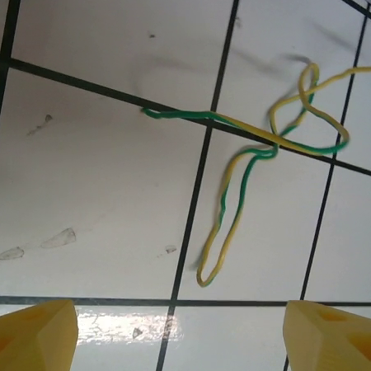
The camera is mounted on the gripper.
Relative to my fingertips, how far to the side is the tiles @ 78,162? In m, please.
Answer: My estimate is 0.046 m left.
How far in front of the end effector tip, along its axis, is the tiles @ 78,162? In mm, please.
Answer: That'd be 71 mm.
